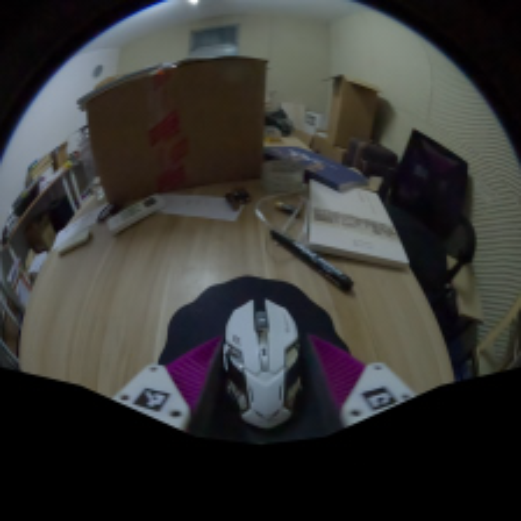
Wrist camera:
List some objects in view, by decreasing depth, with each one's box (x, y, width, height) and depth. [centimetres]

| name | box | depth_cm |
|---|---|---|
| cardboard box | [309, 135, 38, 30] | 197.7 |
| cardboard box | [328, 74, 51, 75] | 133.3 |
| blue book | [265, 147, 102, 46] | 47.5 |
| white paper sheet | [160, 193, 82, 28] | 38.5 |
| white remote control | [107, 195, 56, 40] | 36.1 |
| white book | [307, 179, 102, 88] | 32.6 |
| cardboard box | [79, 56, 188, 149] | 32.0 |
| black marker pen | [270, 230, 84, 61] | 26.8 |

